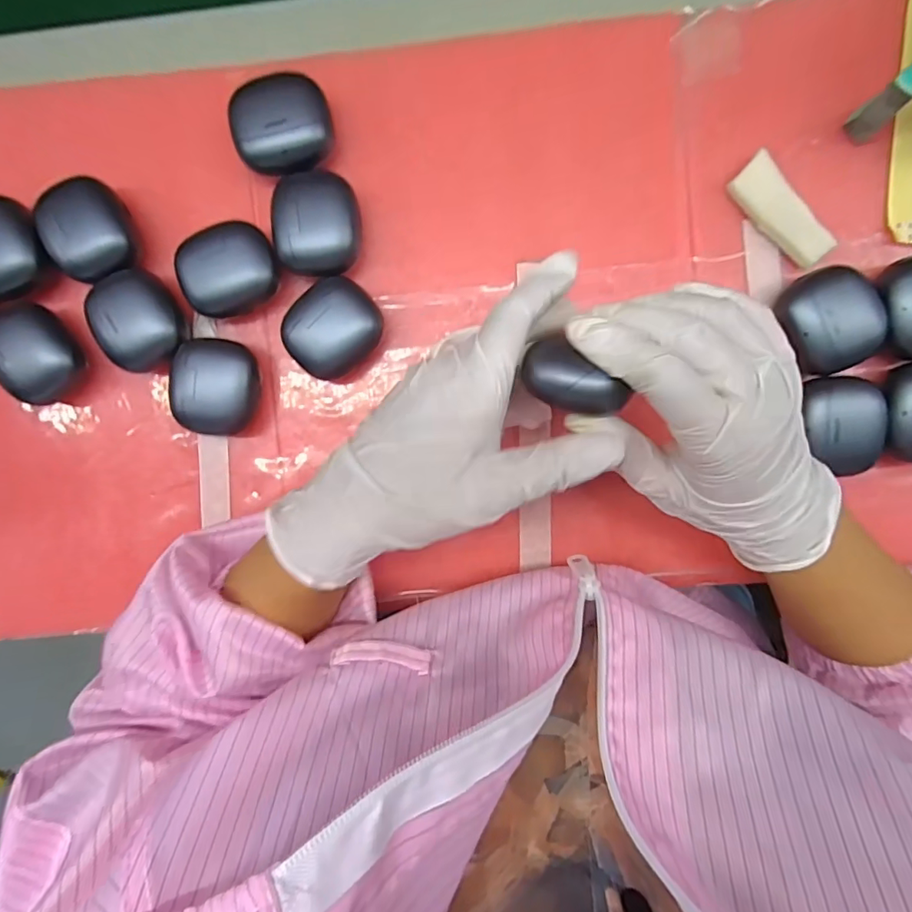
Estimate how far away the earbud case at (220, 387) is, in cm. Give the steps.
Opposite edges: (214, 338), (214, 435)
Physical size ≈ 5.9 cm
Size in pixels = 435 - 338 = 97 px
Focal length ≈ 500 px
Depth = focal length * physical size / size in pixels = 500 * 5.9 / 97 = 30.4 cm
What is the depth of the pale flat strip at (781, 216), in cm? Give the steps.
Opposite edges: (744, 167), (818, 262)
Physical size ≈ 7.0 cm
Size in pixels = sqrt((818 - 744)^2 + (262 - 167)^2) = 120 px
Depth = focal length * physical size / size in pixels = 500 * 7.0 / 120 = 29.2 cm
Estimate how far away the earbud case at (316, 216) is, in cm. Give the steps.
Opposite edges: (316, 169), (316, 276)
Physical size ≈ 6.3 cm
Size in pixels = 276 - 169 = 107 px
Depth = focal length * physical size / size in pixels = 500 * 6.3 / 107 = 29.4 cm
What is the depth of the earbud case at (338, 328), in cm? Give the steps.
Opposite edges: (296, 363), (367, 292)
Physical size ≈ 5.9 cm
Size in pixels = sqrt((367 - 296)^2 + (363 - 292)^2) = 100 px
Depth = focal length * physical size / size in pixels = 500 * 5.9 / 100 = 29.5 cm
